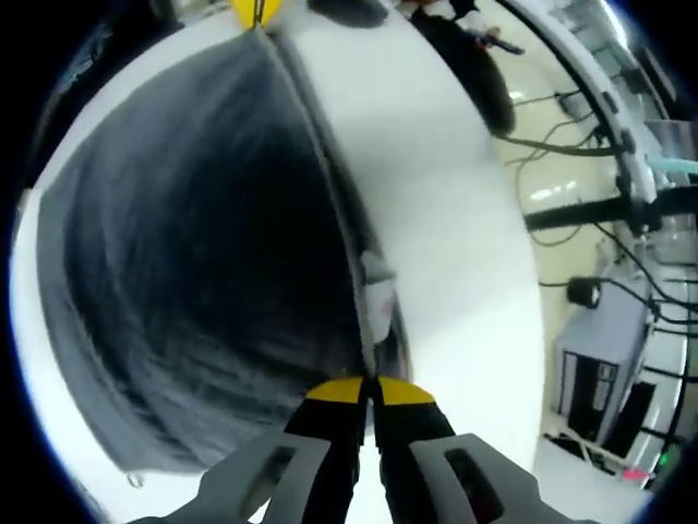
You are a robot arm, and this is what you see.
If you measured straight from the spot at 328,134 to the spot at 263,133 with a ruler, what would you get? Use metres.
0.042 metres

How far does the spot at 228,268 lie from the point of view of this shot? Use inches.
4.4 inches

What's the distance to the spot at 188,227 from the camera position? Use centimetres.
10.3 centimetres

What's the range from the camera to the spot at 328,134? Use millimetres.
129 millimetres

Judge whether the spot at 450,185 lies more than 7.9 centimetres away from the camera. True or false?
true

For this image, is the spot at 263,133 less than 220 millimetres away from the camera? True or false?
true

